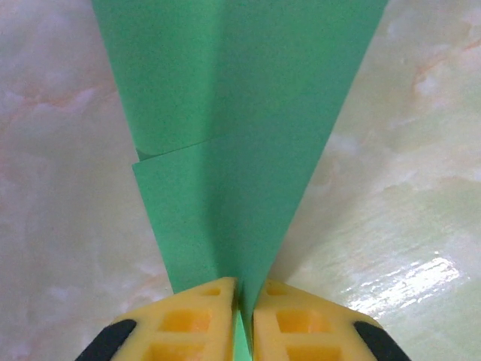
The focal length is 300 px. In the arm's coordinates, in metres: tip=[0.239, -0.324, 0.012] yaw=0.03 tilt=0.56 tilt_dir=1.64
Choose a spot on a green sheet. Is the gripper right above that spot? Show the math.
Green sheet: at (234, 86)
Where the gripper would land: (243, 272)
Gap right in the picture ~ -0.004 m
Gap up in the picture ~ 0.059 m
Picture right, in the arm's axes = (cos(yaw), sin(yaw)) = (cos(0.03), sin(0.03)) = (1.000, 0.030)
Picture up, in the arm's axes = (-sin(yaw), cos(yaw)) = (-0.030, 1.000)
Move = gap right * picture right + gap up * picture up = -0.004 * (1.000, 0.030) + 0.059 * (-0.030, 1.000) = (-0.006, 0.059) m
Target = tip + move = (0.239, -0.324) + (-0.006, 0.059) = (0.233, -0.265) m
Distance to move = sqrt((-0.006)**2 + 0.059**2) = 0.059 m
Lined up (within 0.02 m)? 0.059 >= 0.02, so no
